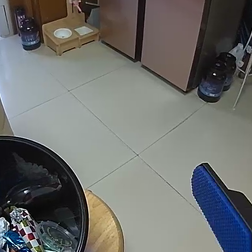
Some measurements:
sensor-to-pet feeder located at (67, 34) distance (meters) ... 1.7
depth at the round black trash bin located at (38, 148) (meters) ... 0.3
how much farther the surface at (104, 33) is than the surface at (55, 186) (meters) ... 1.4
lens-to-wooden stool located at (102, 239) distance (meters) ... 0.5
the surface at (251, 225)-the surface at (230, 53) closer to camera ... surface at (251, 225)
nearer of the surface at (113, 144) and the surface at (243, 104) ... surface at (113, 144)
